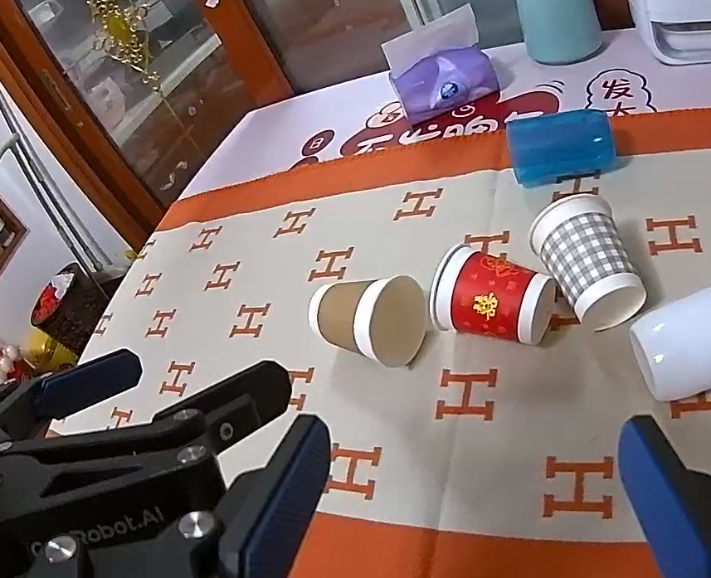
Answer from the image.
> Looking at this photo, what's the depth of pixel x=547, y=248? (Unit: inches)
Roughly 14.1 inches
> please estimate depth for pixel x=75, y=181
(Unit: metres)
Roughly 1.404 metres
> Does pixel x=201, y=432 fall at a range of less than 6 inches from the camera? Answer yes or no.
Yes
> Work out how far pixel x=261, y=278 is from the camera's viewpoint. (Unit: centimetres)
Roughly 59.3 centimetres
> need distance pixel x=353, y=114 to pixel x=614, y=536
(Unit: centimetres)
Roughly 69.7 centimetres
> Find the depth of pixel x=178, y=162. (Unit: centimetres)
Roughly 172.7 centimetres
